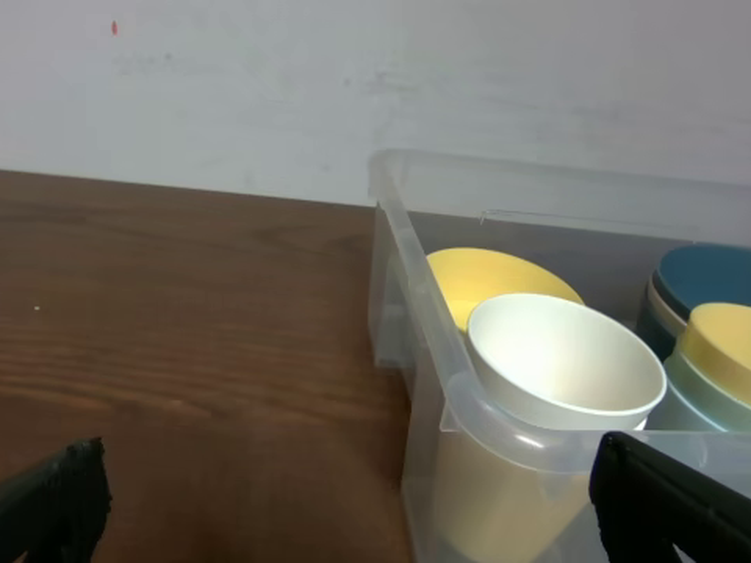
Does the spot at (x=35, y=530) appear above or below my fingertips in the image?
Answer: below
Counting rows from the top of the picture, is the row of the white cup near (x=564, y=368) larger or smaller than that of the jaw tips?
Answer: smaller
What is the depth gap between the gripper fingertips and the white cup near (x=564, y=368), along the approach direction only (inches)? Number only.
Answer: 4.8
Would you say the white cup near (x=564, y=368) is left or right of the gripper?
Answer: right
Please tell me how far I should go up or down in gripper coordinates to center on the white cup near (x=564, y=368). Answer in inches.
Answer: 2.6 down
